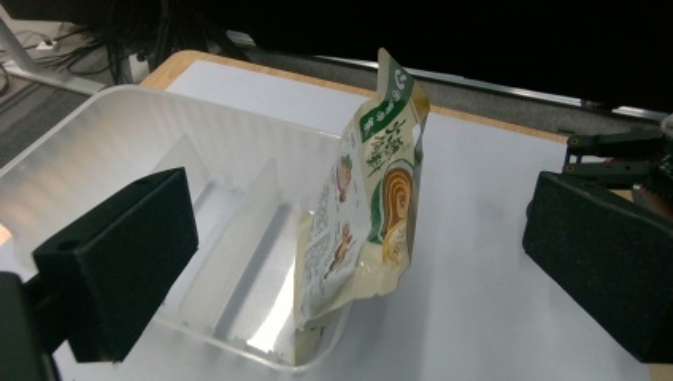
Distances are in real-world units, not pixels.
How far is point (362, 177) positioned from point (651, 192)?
21.6cm

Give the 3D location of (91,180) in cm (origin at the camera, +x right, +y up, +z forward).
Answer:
(-19.8, 0.9, 27.5)

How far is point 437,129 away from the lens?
0.392 meters

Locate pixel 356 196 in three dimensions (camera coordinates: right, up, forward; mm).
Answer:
(11, -3, 191)

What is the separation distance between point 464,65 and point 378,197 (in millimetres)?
1483

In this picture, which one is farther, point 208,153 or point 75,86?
point 75,86

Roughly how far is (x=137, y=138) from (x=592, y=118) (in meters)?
1.783

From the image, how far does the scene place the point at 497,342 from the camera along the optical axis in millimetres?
251

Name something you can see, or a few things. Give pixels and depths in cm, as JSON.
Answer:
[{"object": "translucent plastic bin", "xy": [142, 135], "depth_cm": 30.3}]

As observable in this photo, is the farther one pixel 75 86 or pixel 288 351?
pixel 75 86

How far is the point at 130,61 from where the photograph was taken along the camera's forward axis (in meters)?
1.596

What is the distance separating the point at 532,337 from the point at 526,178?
163mm

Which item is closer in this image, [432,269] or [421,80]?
[432,269]

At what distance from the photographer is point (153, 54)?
1.627 metres

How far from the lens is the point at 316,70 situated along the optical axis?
5.391ft

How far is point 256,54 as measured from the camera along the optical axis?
1.698 metres

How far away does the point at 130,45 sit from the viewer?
170.1 centimetres

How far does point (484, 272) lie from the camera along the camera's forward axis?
28.6cm
